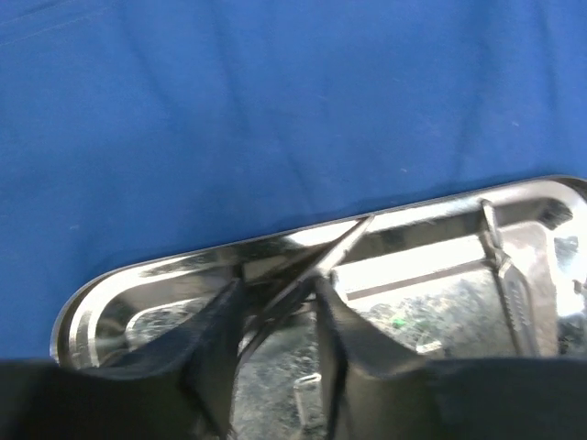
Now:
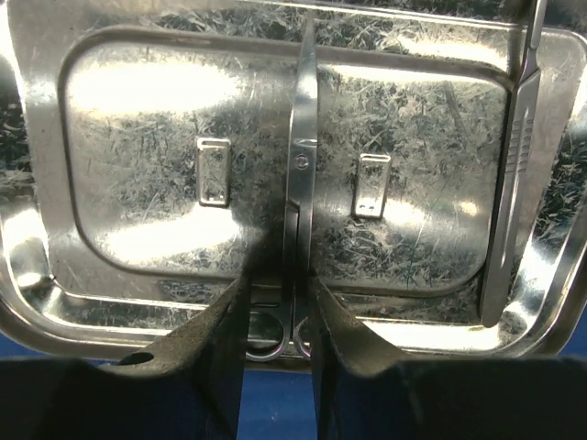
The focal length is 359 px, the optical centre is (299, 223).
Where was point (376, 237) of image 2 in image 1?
hidden
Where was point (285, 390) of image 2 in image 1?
out of view
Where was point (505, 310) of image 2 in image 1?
hidden
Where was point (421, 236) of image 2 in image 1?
hidden
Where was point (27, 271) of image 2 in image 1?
out of view
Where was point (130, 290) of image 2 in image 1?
out of view
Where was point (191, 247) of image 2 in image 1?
out of view
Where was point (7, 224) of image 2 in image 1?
out of view
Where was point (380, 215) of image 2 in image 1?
hidden
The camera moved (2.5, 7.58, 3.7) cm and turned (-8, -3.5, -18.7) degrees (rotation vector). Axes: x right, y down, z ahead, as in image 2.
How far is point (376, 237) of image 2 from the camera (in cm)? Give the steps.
Match in image 1: hidden, so can't triangulate
Depth by eye ≈ 14.3 cm
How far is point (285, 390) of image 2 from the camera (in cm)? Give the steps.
Match in image 1: out of view, so can't triangulate
Depth by eye ≈ 16.8 cm
